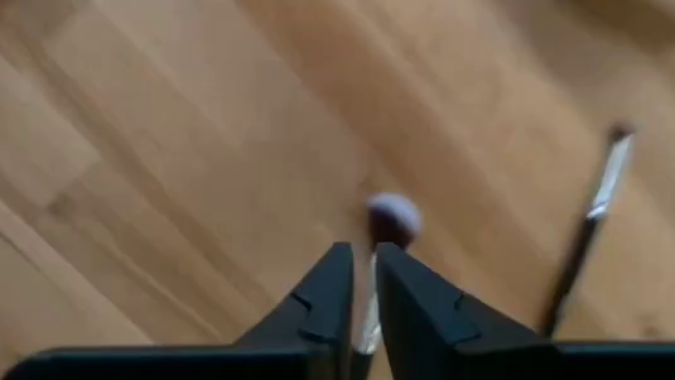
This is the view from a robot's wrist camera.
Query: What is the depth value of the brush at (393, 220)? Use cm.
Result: Somewhere near 19.3 cm.
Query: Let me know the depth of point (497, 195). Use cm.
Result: 19.9 cm or so.
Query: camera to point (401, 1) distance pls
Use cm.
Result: Estimated at 18.6 cm.
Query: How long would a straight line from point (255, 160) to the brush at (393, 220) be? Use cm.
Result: My estimate is 6.9 cm.
